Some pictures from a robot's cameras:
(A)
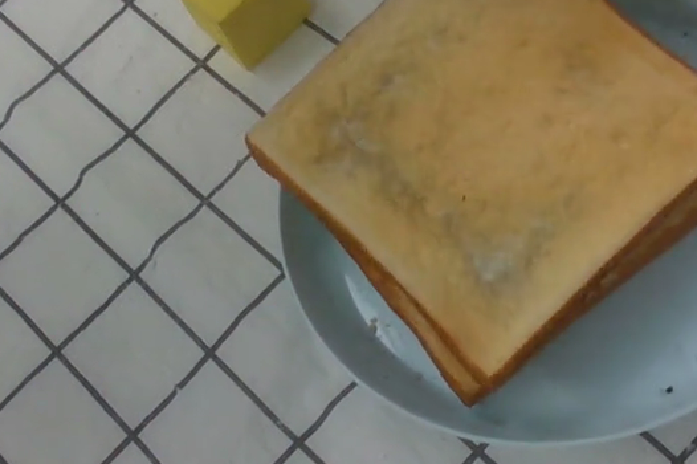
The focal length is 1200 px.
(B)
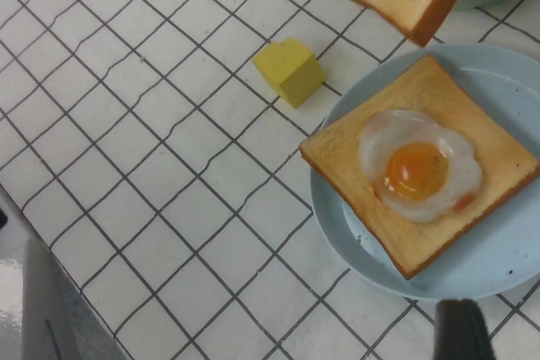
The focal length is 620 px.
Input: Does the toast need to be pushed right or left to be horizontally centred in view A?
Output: Left
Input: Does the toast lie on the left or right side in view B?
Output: Right
